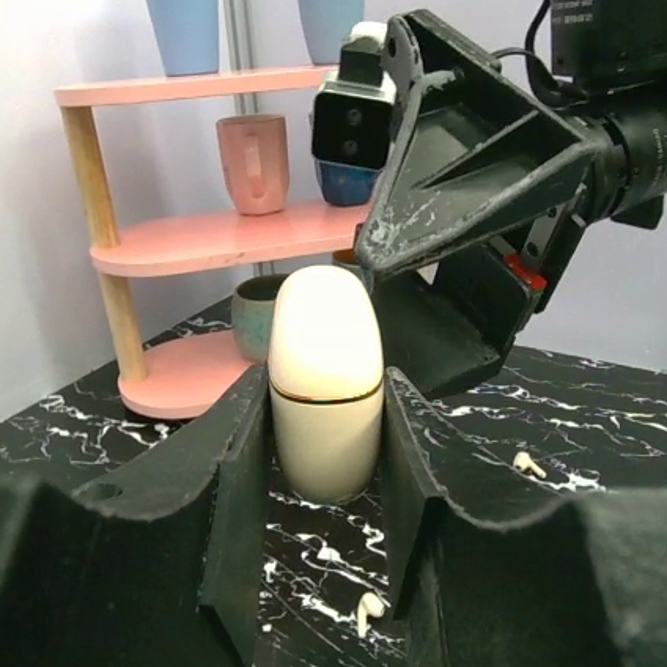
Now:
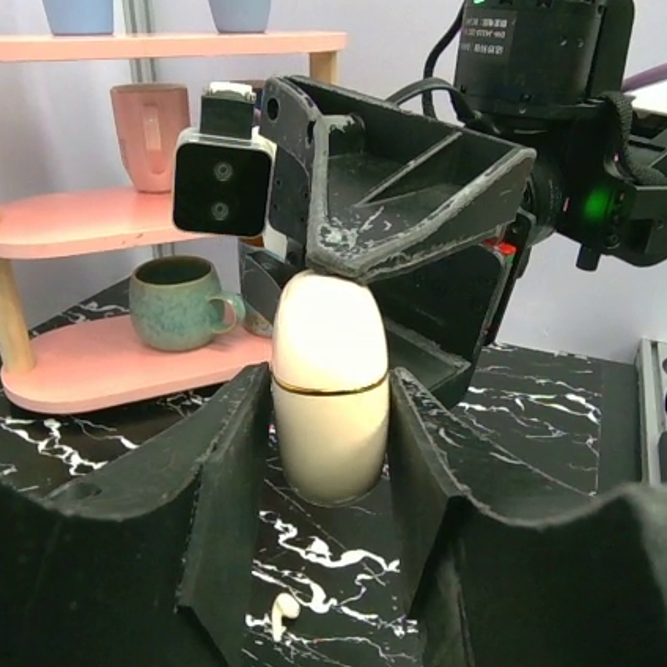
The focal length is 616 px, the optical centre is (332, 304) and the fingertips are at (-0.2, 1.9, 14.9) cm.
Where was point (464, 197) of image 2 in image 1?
[502, 200]
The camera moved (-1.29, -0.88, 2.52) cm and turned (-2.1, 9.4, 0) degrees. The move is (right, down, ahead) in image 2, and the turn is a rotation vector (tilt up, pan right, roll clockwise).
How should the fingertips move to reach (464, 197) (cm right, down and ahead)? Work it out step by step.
Match in image 1: (502, 200)
Lens distortion: small
Without the rotation = (502, 200) rotated by (2.1, -9.4, 0) degrees = (398, 180)
Shift in x = 398 − 464 = -66 px
Pixels from centre = 398 − 332 = 66 px
Depth = (focal length × move right − pixels from centre × move ahead) ÷ shift = (616 × (-1.29) − 66 × 2.52) ÷ (-66) = (-794.64 − 166.32) ÷ (-66) = -960.96 ÷ (-66) = 14.6 cm
Right of the camera = (x − centre x) × depth ÷ focal length = (464 − 332) × 14.6 ÷ 616 = 3.1 cm
Down from the camera = (y − centre y) × depth ÷ focal length = (197 − 304) × 14.6 ÷ 616 = -2.5 cm
Offset = (right, down, depth) − fingertips = (3.1, -2.5, 14.6) − (-0.2, 1.9, 14.9) = (3.3, -4.4, -0.3) cm
Between the fingers? no
